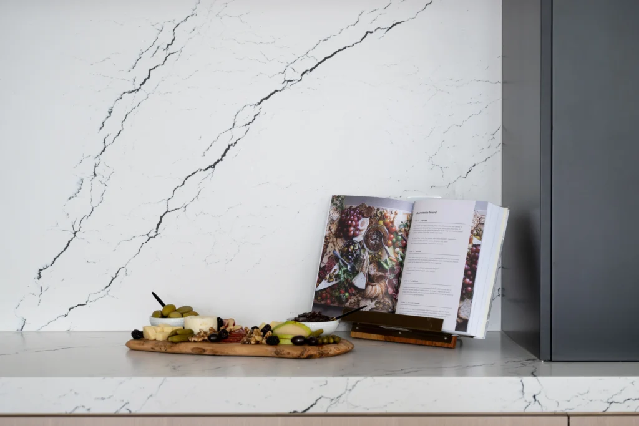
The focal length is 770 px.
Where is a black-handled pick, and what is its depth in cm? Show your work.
Position in the image: (350, 312)
Edges: (333, 320), (367, 305)
Apparent size = sqrt((367 - 333)^2 + (320 - 305)^2) = 37 px
True size ≈ 7.9 cm
Distance = focal length * true size / apparent size = 770 * 7.9 / 37 = 164.4 cm
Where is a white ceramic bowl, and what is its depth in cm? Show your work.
Position in the image: (324, 326)
Edges: (302, 323), (337, 326)
Apparent size = sqrt((337 - 302)^2 + (326 - 323)^2) = 35 px
True size ≈ 7.2 cm
Distance = focal length * true size / apparent size = 770 * 7.2 / 35 = 158.4 cm
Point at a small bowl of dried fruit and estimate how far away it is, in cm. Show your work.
Position in the image: (318, 322)
Edges: (295, 317), (337, 327)
Apparent size = sqrt((337 - 295)^2 + (327 - 317)^2) = 43 px
True size ≈ 8.9 cm
Distance = focal length * true size / apparent size = 770 * 8.9 / 43 = 159.4 cm
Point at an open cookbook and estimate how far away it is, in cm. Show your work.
Position in the image: (414, 259)
Edges: (323, 251), (498, 266)
Apparent size = sqrt((498 - 323)^2 + (266 - 251)^2) = 176 px
True size ≈ 37.6 cm
Distance = focal length * true size / apparent size = 770 * 37.6 / 176 = 164.5 cm
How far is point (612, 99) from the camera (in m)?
1.493
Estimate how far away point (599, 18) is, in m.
1.493
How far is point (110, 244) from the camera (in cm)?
177.8
